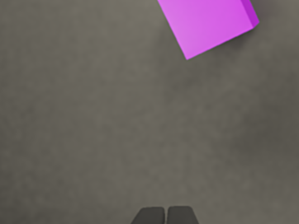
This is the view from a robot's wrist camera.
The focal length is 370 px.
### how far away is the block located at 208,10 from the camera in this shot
9.2 cm

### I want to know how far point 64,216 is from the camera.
15.6 cm

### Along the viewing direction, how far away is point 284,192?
11.9 cm

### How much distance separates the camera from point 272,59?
10.8 cm

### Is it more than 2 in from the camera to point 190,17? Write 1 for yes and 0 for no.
1

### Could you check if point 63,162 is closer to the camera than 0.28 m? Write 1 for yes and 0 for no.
1

